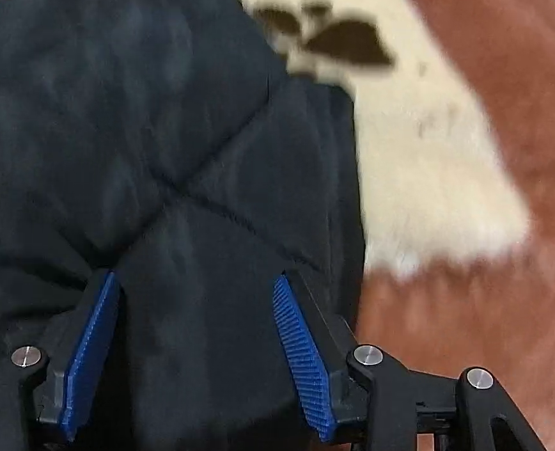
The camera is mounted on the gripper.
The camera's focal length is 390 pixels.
How far from the camera would you say pixel 232,186 is (centimeters)? Answer in a sentence.
Answer: From the viewpoint of this photo, pixel 232,186 is 14.7 cm away.
how far away is pixel 161,344 from the camera in this shot
I need it in centimeters. Answer in a sentence.
Answer: The depth at pixel 161,344 is 12.3 cm.
Range to pixel 360,125 (centimeters)? Answer in a sentence.
Answer: From the lens, pixel 360,125 is about 22.9 cm away.
Say the depth of pixel 411,197. I need it in centimeters. Answer in a sentence.
Answer: In camera coordinates, pixel 411,197 has a depth of 20.8 cm.
How far from the camera would you say pixel 9,379 is (centimeters)? Answer in a sentence.
Answer: From where the picture was taken, pixel 9,379 is about 6.0 cm away.
depth of pixel 498,147
I need it in centimeters. Answer in a sentence.
Answer: The z-distance from the camera to pixel 498,147 is 21.7 cm.
If you stretched a string from pixel 161,344 straight to pixel 9,379, how long would it be (centimeters)? Answer in a sentence.
Answer: Going straight from pixel 161,344 to pixel 9,379 covers 6.5 cm.
what depth is pixel 137,301 at
I need it in centimeters. Answer in a sentence.
Answer: Looking through the camera, pixel 137,301 is about 12.7 cm away.
